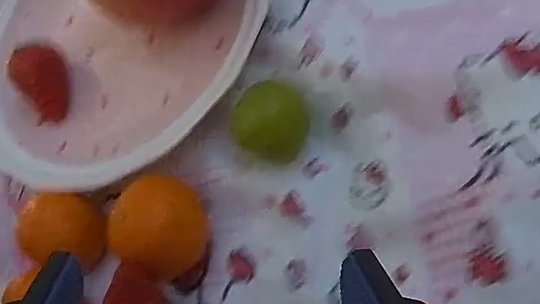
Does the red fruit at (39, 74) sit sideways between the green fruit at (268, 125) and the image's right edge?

no

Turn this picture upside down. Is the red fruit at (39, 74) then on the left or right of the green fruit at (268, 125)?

right

